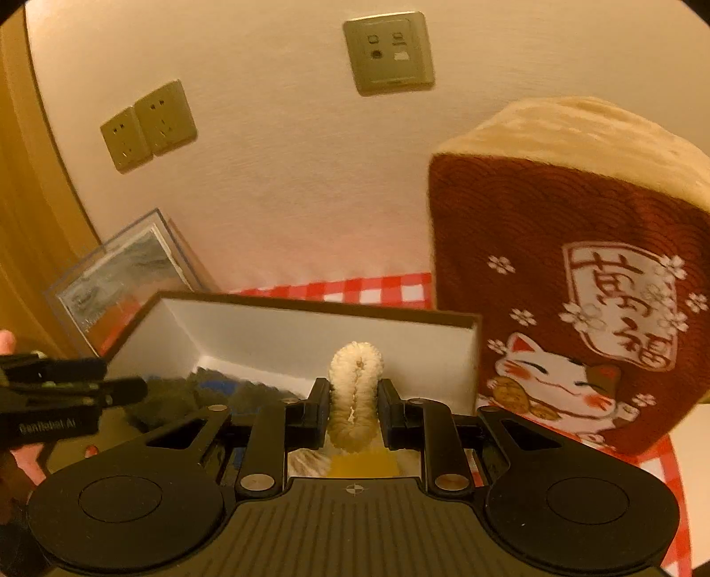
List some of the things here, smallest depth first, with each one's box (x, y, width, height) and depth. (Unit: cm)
1. red lucky cat cushion: [429, 97, 281, 357], 14.2 cm
2. yellow block: [327, 447, 74, 31], 23.4 cm
3. white storage box: [46, 292, 434, 180], 31.7 cm
4. wall power outlet: [134, 80, 63, 74], 33.9 cm
5. wall power outlet: [100, 107, 53, 65], 36.5 cm
6. clear picture frame: [46, 209, 160, 147], 37.0 cm

